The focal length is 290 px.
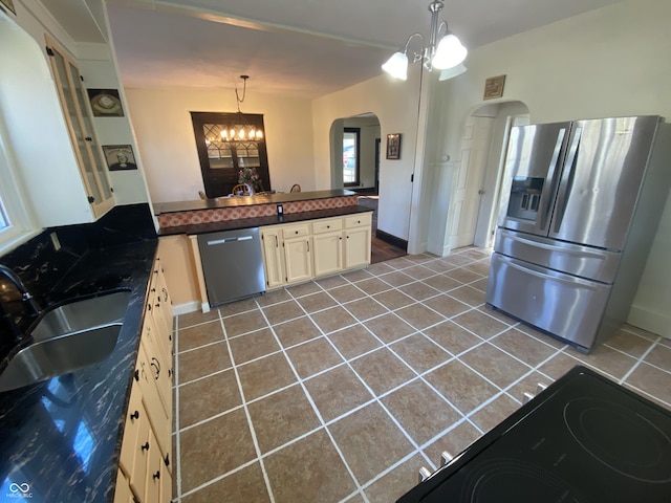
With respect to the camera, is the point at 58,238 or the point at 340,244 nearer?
the point at 58,238

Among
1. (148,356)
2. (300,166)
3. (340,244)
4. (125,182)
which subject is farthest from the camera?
(300,166)

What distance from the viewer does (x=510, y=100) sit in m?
3.10

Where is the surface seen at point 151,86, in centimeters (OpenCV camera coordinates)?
(-327, -294, 513)

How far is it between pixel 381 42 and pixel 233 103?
3.91m

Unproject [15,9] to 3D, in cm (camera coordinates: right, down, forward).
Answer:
(-144, -109, 130)

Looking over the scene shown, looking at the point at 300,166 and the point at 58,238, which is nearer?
the point at 58,238

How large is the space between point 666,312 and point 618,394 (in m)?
2.51

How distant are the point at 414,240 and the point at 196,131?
4822 millimetres

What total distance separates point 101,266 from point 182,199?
14.7 feet

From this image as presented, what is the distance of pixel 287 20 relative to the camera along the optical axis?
2.59m

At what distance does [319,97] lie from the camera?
6379 mm

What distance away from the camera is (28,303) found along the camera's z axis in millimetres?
1405

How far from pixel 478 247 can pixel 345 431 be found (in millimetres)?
3988

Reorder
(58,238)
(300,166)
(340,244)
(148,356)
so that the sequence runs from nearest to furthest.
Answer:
(148,356) < (58,238) < (340,244) < (300,166)

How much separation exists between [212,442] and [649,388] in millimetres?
2867

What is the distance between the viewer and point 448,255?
4426 millimetres

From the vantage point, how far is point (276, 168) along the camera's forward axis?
6.75m

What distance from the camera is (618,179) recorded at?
6.47 ft

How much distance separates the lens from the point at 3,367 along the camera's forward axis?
3.66 feet

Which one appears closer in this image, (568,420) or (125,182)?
(568,420)

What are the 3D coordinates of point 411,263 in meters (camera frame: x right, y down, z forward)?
(1.10, 0.17, 4.19)

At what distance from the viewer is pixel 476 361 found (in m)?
2.25
